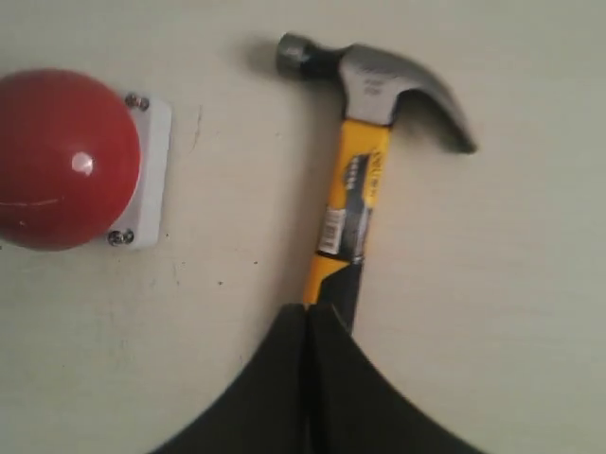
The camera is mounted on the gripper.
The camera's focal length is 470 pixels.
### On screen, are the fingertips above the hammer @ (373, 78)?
No.

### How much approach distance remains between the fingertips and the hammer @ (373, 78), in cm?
I'd say 13.5cm.

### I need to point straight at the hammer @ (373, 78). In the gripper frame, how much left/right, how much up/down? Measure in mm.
Move 35mm right and 54mm up.

